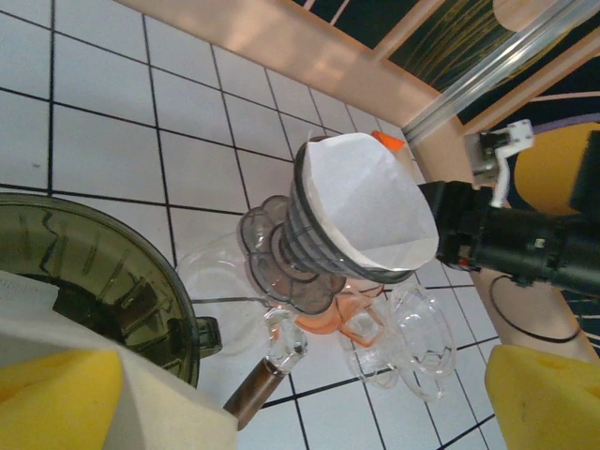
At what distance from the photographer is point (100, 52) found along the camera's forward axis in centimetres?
40.9

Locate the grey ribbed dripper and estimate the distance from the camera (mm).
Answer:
[305, 235], 214 mm

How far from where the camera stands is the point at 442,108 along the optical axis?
33.08 inches

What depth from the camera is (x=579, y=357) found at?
641 mm

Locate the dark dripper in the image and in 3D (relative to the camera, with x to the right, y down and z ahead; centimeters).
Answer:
(83, 272), at (-8.5, 1.8, 14.6)

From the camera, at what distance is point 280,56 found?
24.26 inches

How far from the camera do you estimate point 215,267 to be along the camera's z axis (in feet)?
1.205

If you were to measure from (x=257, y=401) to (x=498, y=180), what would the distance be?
273 mm

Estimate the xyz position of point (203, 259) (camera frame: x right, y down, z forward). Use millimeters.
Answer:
(-93, 32, 364)

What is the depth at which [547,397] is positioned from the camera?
0.073m

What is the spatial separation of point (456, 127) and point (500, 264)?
0.626 meters

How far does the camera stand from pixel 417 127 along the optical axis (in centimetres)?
88.3

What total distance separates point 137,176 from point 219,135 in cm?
13.7

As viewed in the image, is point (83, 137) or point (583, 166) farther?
point (83, 137)

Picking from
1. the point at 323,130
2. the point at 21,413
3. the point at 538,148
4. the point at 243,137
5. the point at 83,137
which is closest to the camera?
the point at 21,413

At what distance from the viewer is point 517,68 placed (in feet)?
2.449

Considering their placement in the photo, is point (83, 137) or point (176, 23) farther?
point (176, 23)

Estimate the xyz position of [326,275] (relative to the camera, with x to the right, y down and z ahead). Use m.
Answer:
(0.022, 0.037, 0.288)

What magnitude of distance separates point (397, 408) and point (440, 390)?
92mm
